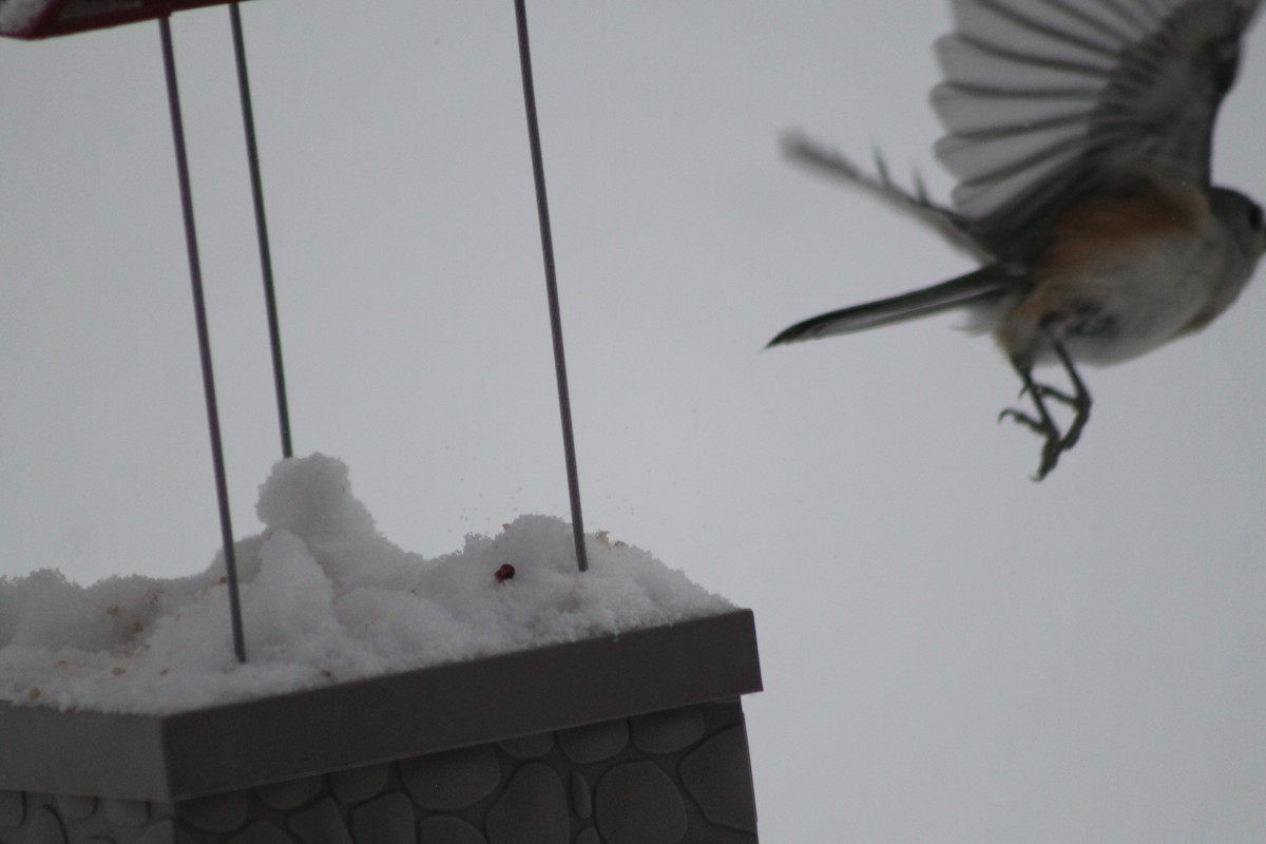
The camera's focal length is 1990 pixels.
Input: The thin metal wire near (204, 337) — depth?
Output: Approx. 49.4 cm
